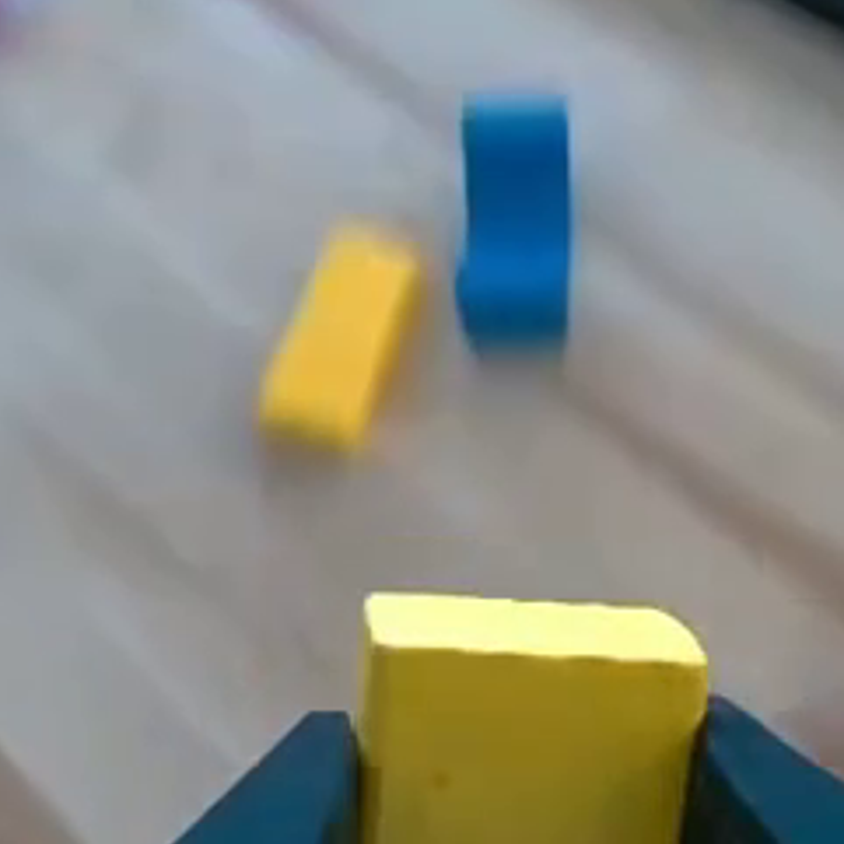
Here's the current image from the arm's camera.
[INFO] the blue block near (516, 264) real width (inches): 1.2
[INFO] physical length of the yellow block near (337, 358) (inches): 2.6
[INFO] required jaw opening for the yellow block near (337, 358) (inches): 1.2
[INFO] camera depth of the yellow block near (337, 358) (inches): 12.7
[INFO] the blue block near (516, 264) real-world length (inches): 2.7
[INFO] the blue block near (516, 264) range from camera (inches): 12.5
